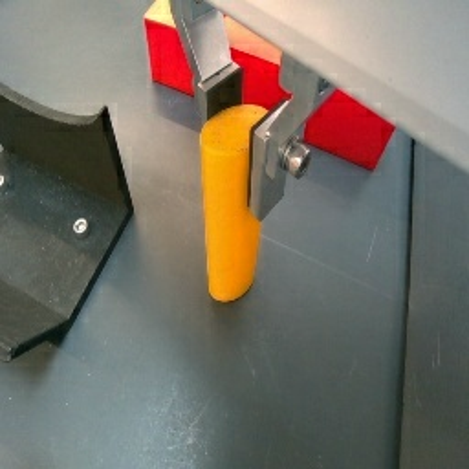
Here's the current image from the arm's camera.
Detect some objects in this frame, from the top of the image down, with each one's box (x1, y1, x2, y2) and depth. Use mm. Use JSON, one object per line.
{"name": "red block", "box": [145, 0, 394, 170], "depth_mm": 245}
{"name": "black plastic bracket", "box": [0, 84, 132, 361], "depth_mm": 216}

